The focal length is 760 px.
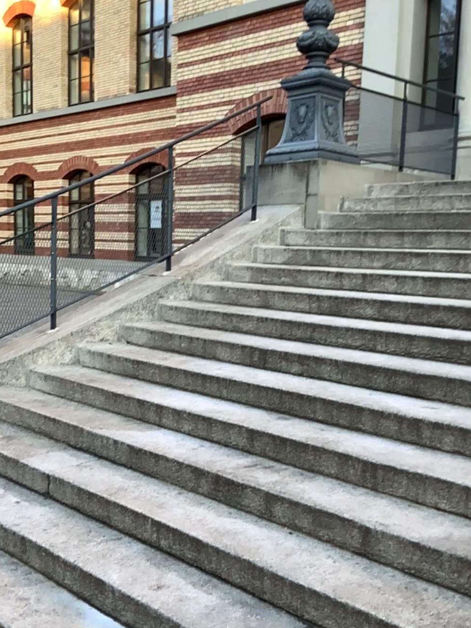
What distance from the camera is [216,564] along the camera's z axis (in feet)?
9.64

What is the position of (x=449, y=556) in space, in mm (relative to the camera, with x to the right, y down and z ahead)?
(751, 853, 2662)

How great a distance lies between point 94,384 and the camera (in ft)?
15.7

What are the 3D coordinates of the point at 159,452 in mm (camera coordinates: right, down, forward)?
(-381, 695, 3751)

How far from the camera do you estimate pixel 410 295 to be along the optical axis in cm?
468

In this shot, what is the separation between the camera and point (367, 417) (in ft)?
12.0

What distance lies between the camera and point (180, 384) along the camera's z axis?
4438mm

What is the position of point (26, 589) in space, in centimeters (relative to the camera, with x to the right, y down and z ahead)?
(-87, 114, 308)

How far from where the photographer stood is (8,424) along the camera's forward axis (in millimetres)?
4568

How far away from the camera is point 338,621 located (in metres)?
2.54

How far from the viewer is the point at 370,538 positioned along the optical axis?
2.84m

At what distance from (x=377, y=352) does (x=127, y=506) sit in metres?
1.65

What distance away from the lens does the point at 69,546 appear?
3.26 m
